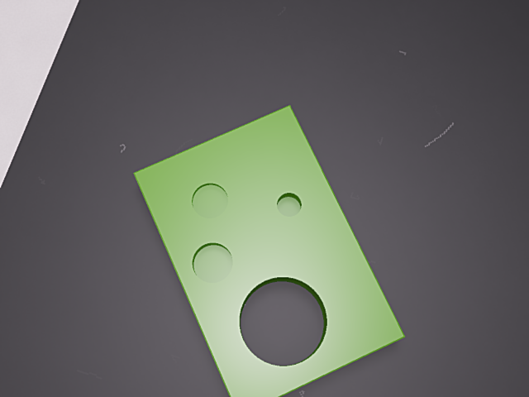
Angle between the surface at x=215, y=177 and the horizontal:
0 deg
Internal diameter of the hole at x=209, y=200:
1.4 centimeters
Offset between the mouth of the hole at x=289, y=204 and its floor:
0.7 centimeters
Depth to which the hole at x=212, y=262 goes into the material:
0.6 centimeters
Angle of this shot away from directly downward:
13 deg
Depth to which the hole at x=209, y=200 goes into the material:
0.3 centimeters
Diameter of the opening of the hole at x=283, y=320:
3.4 centimeters
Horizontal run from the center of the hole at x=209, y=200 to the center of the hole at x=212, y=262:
2.5 centimeters
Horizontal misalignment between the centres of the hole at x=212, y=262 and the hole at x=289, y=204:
3.8 centimeters
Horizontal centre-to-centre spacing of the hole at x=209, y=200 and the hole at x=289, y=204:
3.2 centimeters
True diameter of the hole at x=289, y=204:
1.0 centimeters
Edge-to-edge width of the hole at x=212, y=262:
1.6 centimeters
